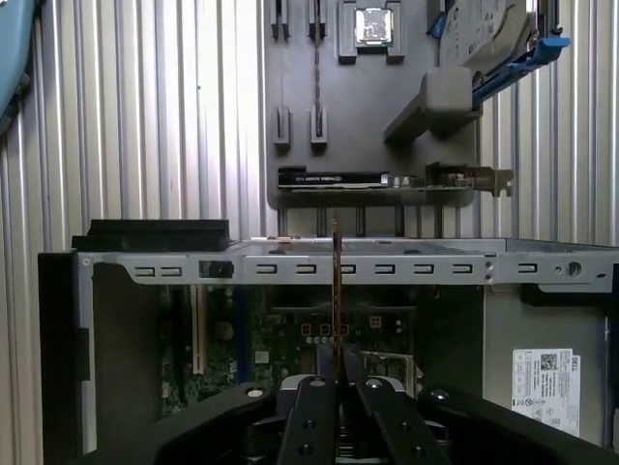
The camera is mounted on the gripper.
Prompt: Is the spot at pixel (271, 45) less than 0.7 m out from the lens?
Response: yes

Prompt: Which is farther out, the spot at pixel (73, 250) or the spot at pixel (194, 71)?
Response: the spot at pixel (194, 71)

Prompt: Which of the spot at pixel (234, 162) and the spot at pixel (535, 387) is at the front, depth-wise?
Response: the spot at pixel (535, 387)

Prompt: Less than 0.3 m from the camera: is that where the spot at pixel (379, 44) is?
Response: no

